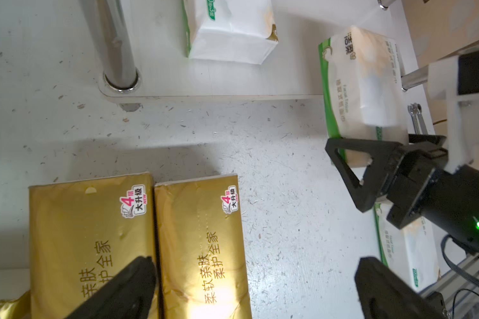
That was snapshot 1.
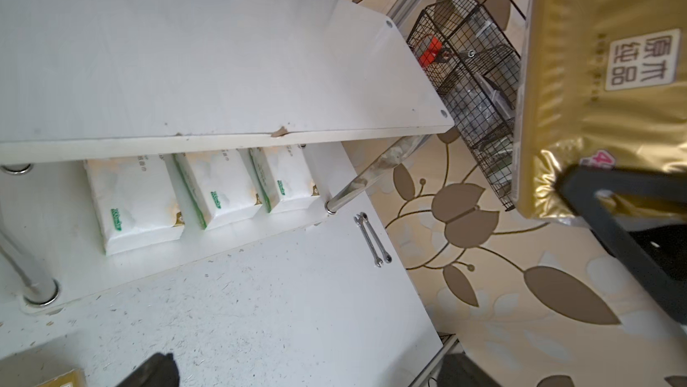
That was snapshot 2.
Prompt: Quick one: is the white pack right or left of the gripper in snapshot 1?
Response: Right

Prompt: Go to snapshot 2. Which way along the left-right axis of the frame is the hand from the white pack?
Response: Right

